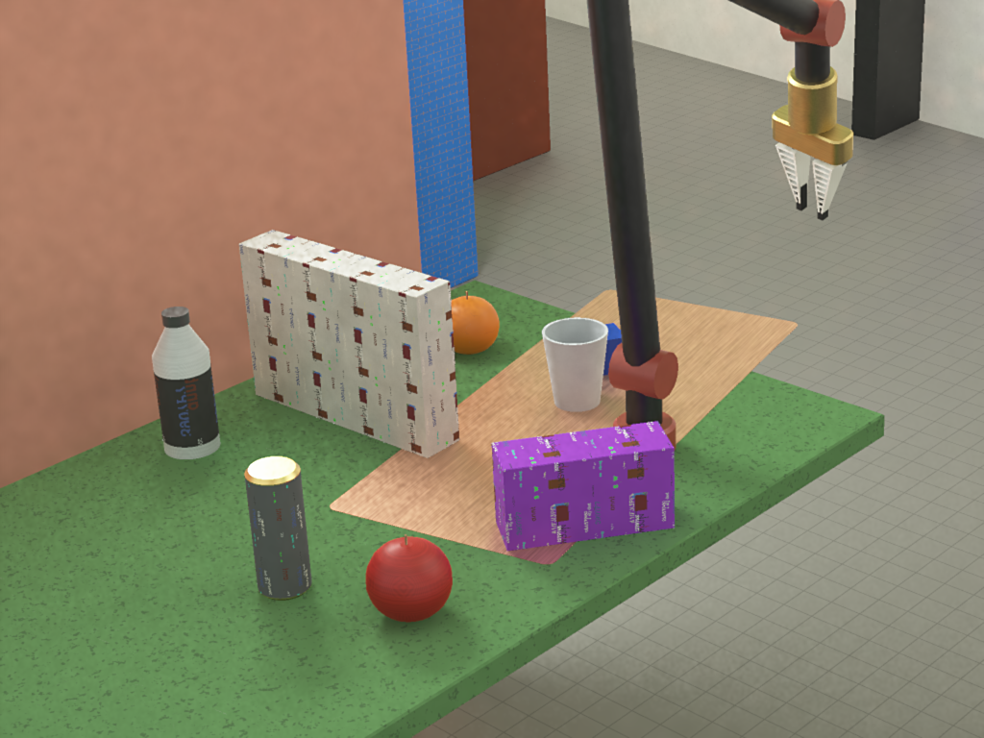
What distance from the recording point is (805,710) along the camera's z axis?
279.5 cm

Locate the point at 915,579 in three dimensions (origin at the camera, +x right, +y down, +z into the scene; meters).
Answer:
(0.690, 0.344, 3.104)

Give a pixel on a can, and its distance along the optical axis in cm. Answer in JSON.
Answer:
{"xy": [278, 528], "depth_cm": 181.0}

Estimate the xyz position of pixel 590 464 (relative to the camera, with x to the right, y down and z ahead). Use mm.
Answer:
(98, 95, 1888)

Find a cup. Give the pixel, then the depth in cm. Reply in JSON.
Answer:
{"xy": [576, 361], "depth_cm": 215.0}

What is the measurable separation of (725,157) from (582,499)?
3246mm

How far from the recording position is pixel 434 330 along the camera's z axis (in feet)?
6.741

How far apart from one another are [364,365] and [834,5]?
660 millimetres

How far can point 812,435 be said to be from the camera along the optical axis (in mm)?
2107

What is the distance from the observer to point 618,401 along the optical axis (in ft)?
7.241

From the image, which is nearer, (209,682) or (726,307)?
(209,682)

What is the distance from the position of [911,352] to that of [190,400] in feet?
7.052

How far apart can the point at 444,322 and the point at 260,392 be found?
307mm

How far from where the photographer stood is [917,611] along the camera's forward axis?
9.905 feet

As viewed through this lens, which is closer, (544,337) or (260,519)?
(260,519)

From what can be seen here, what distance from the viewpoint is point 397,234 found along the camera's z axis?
259.7 centimetres

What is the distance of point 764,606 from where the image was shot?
10.016 feet

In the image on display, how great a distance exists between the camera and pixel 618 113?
1.877 m

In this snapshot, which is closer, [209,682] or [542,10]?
[209,682]
